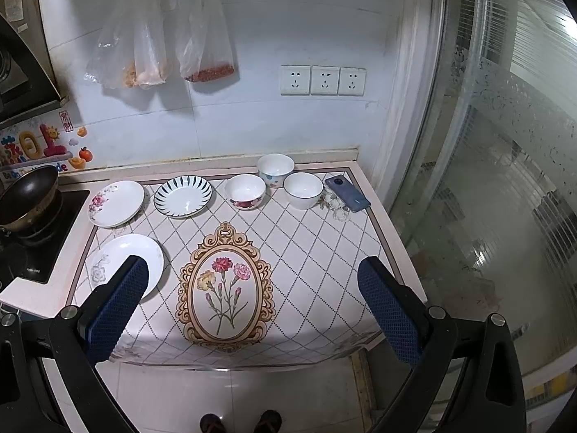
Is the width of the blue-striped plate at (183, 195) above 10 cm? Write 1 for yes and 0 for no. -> 1
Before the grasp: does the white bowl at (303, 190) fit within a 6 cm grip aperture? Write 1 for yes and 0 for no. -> 0
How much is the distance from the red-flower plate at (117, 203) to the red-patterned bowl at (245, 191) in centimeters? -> 43.3
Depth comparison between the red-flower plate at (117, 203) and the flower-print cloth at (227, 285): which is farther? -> red-flower plate
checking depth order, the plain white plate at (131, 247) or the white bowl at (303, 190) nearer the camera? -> plain white plate
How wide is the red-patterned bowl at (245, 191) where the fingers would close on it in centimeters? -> 11.8
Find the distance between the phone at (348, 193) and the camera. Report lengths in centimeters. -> 75.1
